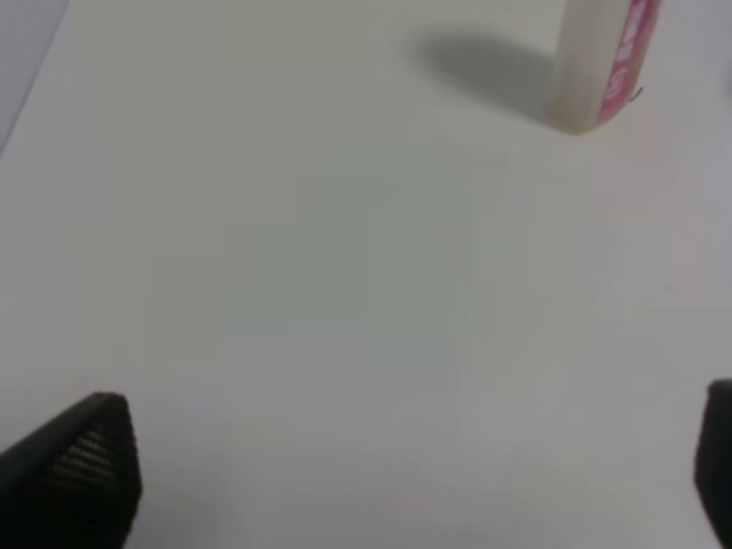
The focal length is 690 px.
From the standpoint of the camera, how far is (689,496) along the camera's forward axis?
1.010 feet

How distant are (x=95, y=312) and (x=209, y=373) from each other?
0.083m

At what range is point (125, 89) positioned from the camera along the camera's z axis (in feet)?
1.746

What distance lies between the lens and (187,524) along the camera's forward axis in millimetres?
313

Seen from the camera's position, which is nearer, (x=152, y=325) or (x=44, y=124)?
(x=152, y=325)

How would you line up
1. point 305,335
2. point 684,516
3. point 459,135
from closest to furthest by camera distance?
point 684,516
point 305,335
point 459,135

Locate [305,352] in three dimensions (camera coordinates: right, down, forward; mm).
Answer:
(-31, 44, 369)

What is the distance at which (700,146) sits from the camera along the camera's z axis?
0.451 meters

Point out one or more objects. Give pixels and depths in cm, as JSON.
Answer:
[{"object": "bottle", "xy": [597, 69], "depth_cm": 42.3}]

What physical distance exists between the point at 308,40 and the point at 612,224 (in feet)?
0.944

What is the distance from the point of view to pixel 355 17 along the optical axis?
22.69 inches

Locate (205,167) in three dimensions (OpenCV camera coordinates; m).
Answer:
(-0.107, -0.069, 0.468)

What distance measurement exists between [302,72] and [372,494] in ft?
1.100

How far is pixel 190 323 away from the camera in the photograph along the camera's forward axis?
386mm

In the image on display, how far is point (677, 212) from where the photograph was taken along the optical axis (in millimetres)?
417

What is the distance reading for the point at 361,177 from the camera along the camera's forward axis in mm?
453

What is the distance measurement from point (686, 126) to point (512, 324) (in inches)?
8.04
